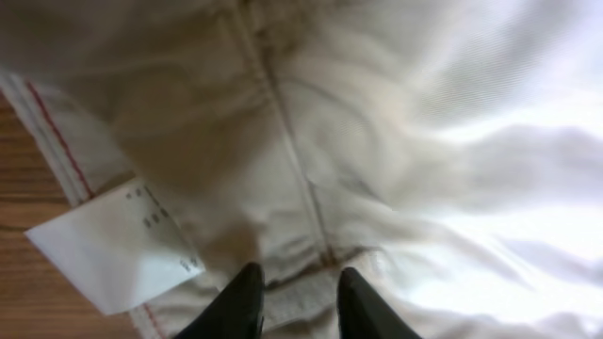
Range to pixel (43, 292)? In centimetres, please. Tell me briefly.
About 13.0cm from the camera.
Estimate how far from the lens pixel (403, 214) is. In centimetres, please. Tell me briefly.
Estimated at 10.5cm.
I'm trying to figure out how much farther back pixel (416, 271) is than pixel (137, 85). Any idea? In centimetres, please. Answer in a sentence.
The gap is 2.7cm.
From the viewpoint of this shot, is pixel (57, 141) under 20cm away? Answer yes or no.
Yes
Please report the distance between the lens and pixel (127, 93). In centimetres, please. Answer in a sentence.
It's about 9.1cm away.
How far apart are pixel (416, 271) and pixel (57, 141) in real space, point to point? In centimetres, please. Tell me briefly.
roughly 13.3cm
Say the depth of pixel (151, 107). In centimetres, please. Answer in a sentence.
Pixel (151, 107) sits about 9.1cm away.
